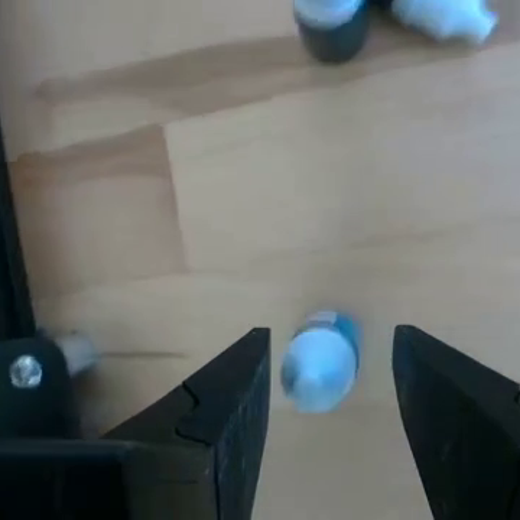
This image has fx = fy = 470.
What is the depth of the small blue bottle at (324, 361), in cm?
11.6
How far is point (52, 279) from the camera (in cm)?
15.6
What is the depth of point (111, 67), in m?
0.15
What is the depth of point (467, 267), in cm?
13.2
